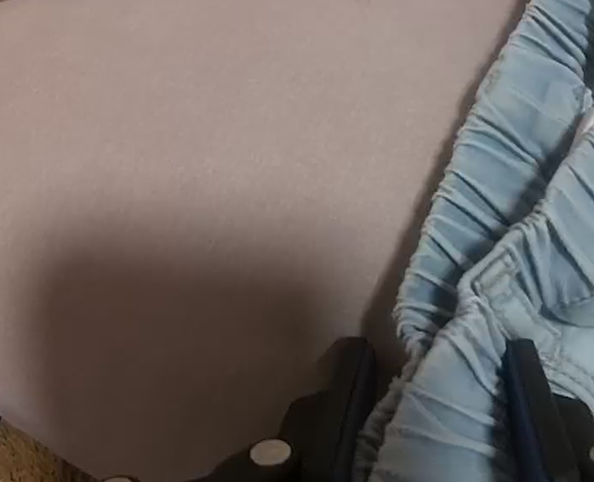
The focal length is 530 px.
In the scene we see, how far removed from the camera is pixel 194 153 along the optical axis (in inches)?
5.08

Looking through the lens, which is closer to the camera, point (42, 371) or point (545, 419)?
point (545, 419)

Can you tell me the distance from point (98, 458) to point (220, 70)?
0.102 meters

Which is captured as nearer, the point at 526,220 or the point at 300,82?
the point at 526,220

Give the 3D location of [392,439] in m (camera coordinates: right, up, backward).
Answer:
(0.017, -0.038, -0.093)

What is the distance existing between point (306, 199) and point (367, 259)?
0.068 feet

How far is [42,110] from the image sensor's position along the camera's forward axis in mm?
130

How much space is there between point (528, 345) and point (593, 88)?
0.084 m

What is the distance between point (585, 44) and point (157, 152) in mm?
127

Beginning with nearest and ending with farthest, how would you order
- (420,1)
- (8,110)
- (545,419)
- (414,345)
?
(545,419), (414,345), (8,110), (420,1)

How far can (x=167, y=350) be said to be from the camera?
0.115 m

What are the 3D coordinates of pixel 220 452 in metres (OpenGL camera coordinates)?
(-0.019, -0.046, -0.109)

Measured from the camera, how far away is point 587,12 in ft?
0.445

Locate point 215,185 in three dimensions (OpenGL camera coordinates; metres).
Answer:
(-0.020, 0.013, -0.127)

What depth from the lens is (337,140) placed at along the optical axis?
13.3 centimetres

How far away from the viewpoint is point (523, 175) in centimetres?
12.3

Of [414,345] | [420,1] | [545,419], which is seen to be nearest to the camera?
[545,419]

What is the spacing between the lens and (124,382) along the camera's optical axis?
112 mm

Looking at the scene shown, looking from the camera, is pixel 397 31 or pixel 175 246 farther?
pixel 397 31

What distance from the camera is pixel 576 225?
10.8cm

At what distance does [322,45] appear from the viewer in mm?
142

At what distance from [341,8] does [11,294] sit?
0.121m
